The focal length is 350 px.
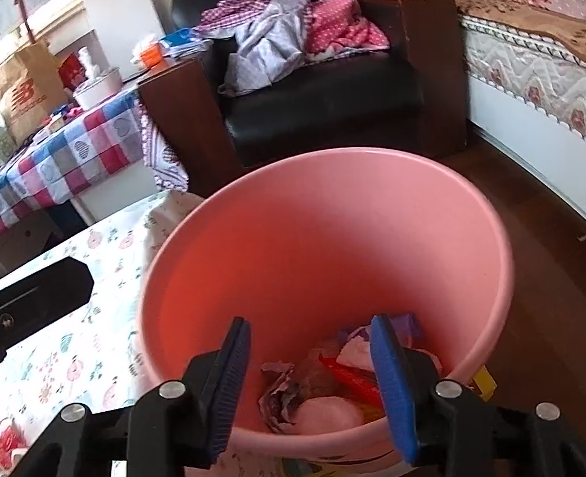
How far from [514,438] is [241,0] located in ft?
4.493

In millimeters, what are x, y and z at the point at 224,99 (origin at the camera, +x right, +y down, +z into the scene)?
(-195, -388, 911)

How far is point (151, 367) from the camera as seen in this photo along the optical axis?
159mm

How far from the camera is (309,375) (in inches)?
12.49

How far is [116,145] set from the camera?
0.882 m

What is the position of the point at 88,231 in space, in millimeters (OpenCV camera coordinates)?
(-243, -8, 359)

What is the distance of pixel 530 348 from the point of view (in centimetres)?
53.7

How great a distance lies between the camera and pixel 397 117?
90.9 centimetres

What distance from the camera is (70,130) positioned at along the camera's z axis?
0.816 metres

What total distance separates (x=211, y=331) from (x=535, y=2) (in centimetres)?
111.3

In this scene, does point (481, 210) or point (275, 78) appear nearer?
point (481, 210)

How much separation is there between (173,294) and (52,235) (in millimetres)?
1667

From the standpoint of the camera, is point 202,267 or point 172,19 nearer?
point 202,267

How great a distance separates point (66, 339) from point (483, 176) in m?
1.059

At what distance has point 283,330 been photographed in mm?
320

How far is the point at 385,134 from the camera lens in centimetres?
93.9

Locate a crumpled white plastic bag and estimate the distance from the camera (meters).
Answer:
[328,413], 0.255 meters

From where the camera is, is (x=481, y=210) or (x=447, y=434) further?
(x=481, y=210)
